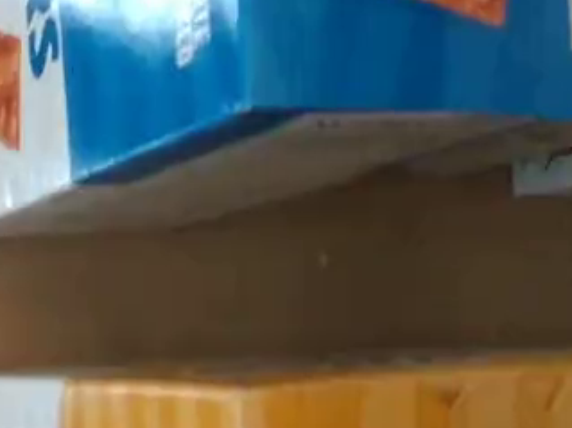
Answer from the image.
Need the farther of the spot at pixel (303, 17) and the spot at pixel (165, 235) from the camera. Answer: the spot at pixel (165, 235)
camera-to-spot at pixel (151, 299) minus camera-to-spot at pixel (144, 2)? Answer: approximately 7.2 in
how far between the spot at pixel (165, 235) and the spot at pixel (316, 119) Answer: approximately 8.5 in
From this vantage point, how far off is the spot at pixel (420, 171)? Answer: approximately 15.9 in
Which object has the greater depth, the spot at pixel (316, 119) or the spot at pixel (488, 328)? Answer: the spot at pixel (488, 328)
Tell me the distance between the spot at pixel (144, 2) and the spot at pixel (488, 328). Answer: approximately 10.9 in
